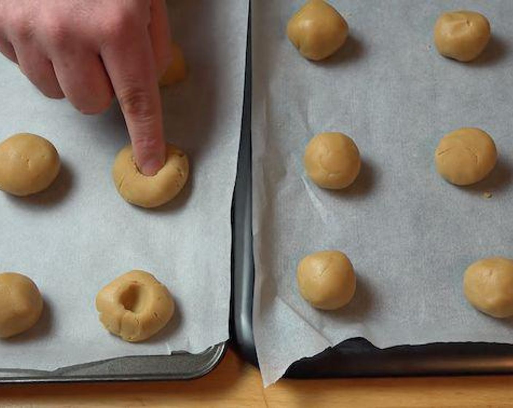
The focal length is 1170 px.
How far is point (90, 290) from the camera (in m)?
0.64
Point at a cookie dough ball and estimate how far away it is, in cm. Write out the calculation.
Location: (135, 306)
Opposite edges: (97, 308), (174, 303)
Apparent size = √((174 - 97)² + (308 - 303)²) = 77 px
Actual size ≈ 4.1 cm
Distance = focal length × actual size / apparent size = 1170 × 4.1 / 77 = 62.3 cm
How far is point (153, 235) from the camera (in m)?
0.65
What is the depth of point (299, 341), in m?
0.62
